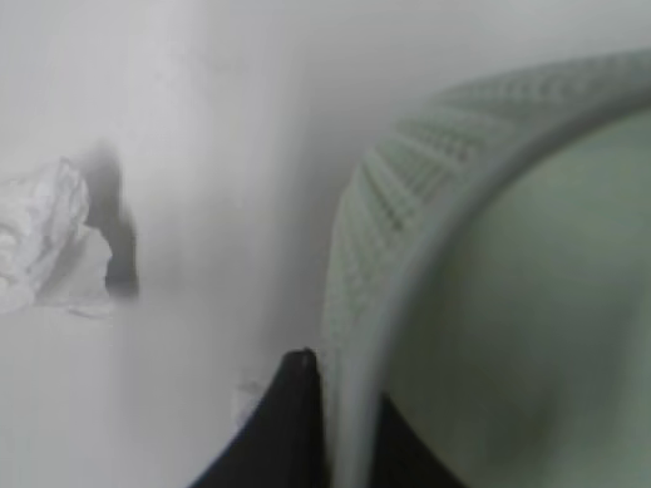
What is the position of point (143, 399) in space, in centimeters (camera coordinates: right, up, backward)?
(-5.6, -4.8, -18.8)

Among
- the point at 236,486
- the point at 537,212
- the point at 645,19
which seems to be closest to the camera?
the point at 236,486

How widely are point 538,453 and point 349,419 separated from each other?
10.2cm

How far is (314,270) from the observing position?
0.606ft

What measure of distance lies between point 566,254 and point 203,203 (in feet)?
0.328

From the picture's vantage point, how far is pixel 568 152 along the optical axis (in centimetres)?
15.2

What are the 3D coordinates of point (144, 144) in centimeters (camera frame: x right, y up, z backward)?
(-5.2, 2.8, -17.5)

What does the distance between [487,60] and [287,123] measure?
5.9 cm

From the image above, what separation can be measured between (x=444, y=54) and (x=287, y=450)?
0.421 ft

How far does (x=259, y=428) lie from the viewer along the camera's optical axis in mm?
89

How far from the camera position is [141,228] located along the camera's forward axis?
0.587 feet

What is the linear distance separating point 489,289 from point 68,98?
0.125 metres

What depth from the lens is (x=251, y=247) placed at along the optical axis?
182mm

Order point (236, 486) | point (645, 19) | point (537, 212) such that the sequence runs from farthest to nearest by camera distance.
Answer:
point (645, 19) → point (537, 212) → point (236, 486)

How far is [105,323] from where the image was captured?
18.2 cm

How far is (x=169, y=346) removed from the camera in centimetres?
18.6

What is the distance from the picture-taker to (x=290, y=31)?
171mm

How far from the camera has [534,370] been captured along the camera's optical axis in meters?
0.165

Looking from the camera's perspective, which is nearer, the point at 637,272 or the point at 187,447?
the point at 637,272

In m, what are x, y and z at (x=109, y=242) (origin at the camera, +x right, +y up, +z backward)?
(-0.063, 0.000, -0.179)

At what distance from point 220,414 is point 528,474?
0.091m

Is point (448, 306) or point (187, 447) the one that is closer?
point (448, 306)
